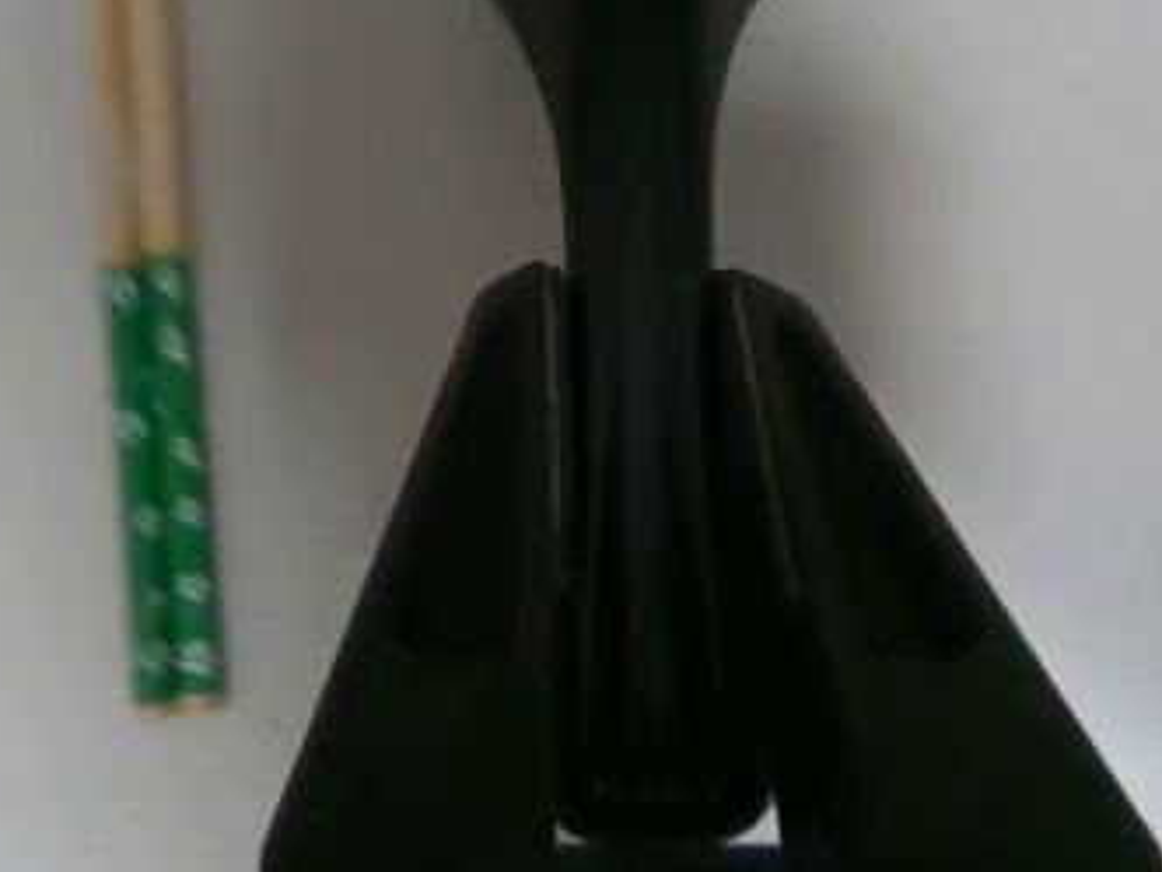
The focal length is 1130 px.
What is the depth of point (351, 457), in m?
0.21
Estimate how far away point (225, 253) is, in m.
0.21
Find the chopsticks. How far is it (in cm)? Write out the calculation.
Location: (141, 236)
Edge pixels: (104, 211), (192, 205)
Size in the image = sqrt((192 - 104)^2 + (211 - 205)^2) = 88 px
Actual size ≈ 1.6 cm
Distance = focal length * actual size / size in the image = 1130 * 1.6 / 88 = 20.5 cm
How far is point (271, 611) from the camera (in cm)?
21.0
